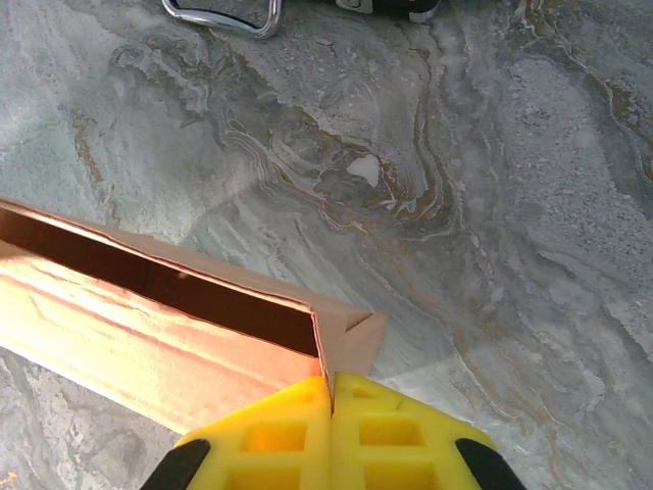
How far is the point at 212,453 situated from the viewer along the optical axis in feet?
0.198

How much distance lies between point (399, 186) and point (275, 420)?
188mm

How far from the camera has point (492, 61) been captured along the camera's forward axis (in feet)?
0.827

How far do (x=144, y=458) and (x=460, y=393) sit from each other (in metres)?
0.177

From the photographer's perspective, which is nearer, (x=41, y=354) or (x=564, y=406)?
(x=41, y=354)

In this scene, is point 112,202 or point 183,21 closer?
point 112,202

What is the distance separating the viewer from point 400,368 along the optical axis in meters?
0.211

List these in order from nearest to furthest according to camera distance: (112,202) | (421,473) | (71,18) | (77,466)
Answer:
(421,473) < (77,466) < (112,202) < (71,18)

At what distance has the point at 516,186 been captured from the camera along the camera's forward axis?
22.8 cm

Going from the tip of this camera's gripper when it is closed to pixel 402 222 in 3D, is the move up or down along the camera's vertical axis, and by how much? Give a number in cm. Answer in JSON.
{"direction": "up", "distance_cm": 4.9}

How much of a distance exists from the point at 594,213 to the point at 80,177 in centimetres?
33.1

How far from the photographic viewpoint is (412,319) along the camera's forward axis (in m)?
0.217

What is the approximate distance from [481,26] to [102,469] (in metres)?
0.357

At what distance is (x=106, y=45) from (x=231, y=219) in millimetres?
193

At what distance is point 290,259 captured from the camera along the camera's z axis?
0.781 feet

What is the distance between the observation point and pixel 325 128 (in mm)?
259

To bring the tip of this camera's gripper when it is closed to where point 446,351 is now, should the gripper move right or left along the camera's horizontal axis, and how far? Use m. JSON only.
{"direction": "right", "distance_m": 0.061}

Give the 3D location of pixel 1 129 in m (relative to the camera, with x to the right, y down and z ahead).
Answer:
(-0.254, -0.090, 0.307)

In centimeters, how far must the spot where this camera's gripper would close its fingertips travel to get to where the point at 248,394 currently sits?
3.0

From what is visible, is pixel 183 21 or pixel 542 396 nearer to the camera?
pixel 542 396

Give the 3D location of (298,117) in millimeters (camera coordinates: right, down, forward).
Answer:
(-20, -85, 265)

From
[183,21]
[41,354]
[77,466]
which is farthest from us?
[183,21]

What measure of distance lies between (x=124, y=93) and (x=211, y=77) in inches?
2.72

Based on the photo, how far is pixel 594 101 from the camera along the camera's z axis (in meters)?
0.234

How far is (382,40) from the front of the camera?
27.0 cm

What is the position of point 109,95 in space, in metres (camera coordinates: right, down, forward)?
(-0.165, -0.113, 0.298)

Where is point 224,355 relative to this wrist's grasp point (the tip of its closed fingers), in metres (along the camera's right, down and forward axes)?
(-0.030, -0.004, 0.018)
